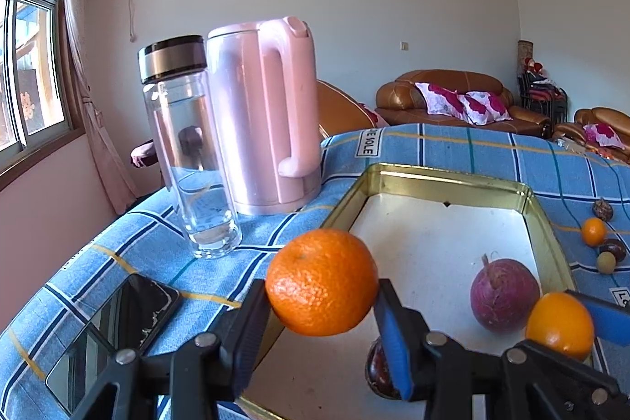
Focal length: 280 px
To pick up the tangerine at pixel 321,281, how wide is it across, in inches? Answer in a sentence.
Side to side, the width of the tangerine at pixel 321,281 is about 1.7 in.
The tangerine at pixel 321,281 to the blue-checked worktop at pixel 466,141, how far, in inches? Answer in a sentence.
distance from the tangerine at pixel 321,281 to the blue-checked worktop at pixel 466,141 is roughly 14.8 in
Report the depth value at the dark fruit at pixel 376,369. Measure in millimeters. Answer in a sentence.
From where the picture was taken, the dark fruit at pixel 376,369 is about 130 mm away.
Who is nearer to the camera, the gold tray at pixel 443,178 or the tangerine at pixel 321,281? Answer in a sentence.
Comparing how far the gold tray at pixel 443,178 and the tangerine at pixel 321,281 are from the camera, the nearer is the tangerine.
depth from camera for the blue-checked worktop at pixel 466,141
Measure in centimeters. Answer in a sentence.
The blue-checked worktop at pixel 466,141 appears at a camera distance of 37.1 cm.
